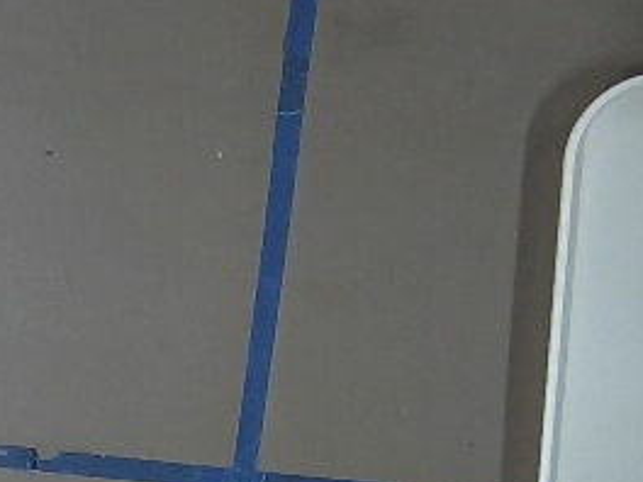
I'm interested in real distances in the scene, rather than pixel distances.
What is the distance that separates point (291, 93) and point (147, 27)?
0.062 metres

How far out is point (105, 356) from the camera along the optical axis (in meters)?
0.459

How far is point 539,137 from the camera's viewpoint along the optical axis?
18.29 inches

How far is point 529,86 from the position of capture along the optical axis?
461 mm

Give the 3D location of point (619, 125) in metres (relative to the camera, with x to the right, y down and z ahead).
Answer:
(0.116, -0.045, 0.466)

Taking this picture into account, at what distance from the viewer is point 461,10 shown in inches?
17.86

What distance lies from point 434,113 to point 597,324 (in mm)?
110

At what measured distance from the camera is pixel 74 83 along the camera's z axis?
44.0 cm

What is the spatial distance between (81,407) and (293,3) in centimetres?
18.4

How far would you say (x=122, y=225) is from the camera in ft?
1.480

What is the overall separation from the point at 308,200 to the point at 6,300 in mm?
129

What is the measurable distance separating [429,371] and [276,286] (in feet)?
0.241

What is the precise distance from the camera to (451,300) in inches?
18.55

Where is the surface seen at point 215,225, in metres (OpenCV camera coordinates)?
(-0.043, -0.006, 0.455)

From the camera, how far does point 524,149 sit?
46.5 centimetres

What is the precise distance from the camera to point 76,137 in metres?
0.444

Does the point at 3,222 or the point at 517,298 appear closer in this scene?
the point at 3,222

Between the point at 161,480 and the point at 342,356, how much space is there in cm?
9.2

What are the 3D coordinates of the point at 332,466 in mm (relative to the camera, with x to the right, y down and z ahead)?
(5, 95, 477)

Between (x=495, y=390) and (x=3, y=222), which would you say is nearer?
(x=3, y=222)
